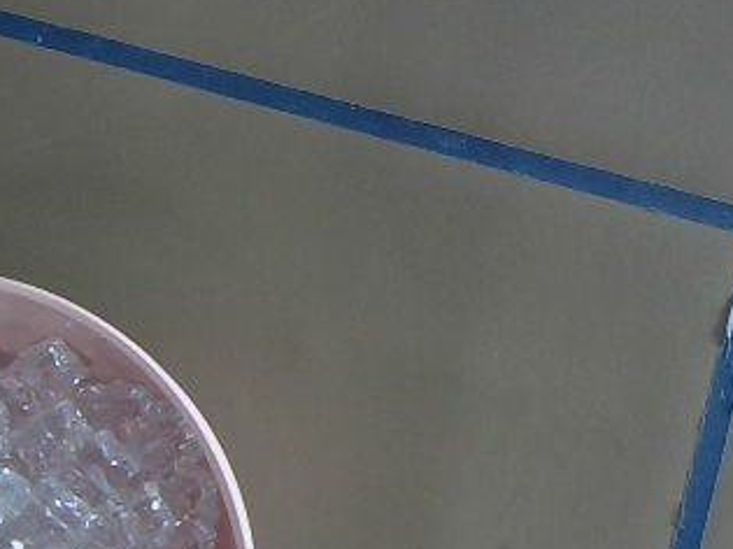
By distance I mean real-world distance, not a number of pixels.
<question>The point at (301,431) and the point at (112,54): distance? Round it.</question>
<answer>0.16 m</answer>
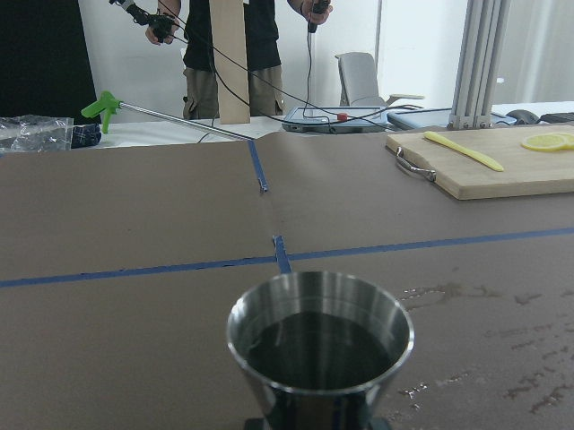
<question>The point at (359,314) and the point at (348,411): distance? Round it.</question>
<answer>0.03 m</answer>
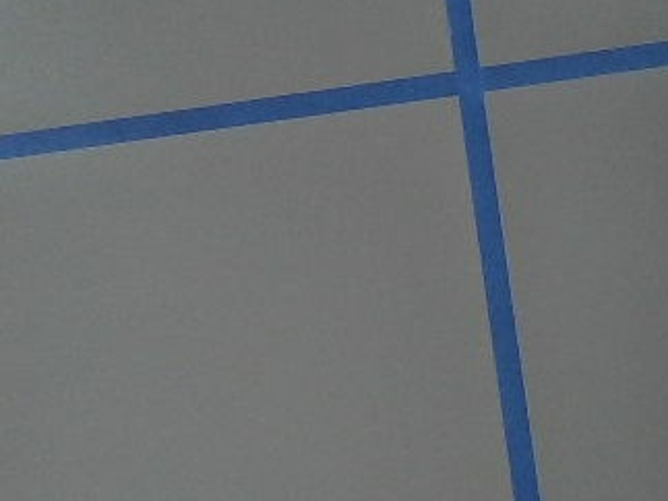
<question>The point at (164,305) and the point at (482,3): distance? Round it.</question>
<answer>0.18 m</answer>
